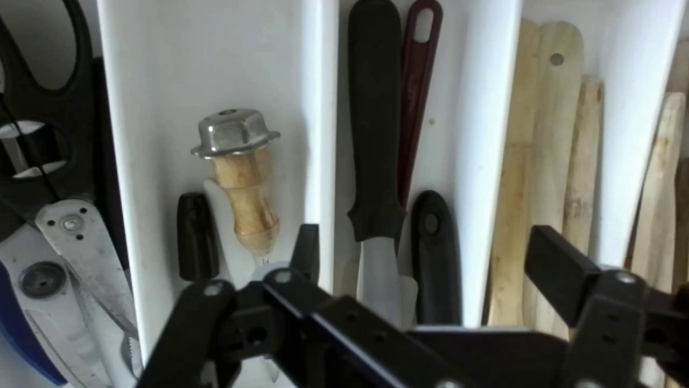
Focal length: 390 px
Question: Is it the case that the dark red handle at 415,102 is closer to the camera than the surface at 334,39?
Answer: no

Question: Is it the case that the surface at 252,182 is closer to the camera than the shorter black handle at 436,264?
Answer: yes

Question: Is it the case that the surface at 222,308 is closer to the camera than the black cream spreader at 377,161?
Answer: yes

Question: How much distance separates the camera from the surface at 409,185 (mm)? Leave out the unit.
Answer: 243

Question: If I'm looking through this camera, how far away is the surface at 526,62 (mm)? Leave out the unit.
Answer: 232

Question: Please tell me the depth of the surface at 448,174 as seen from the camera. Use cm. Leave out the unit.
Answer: 25.7

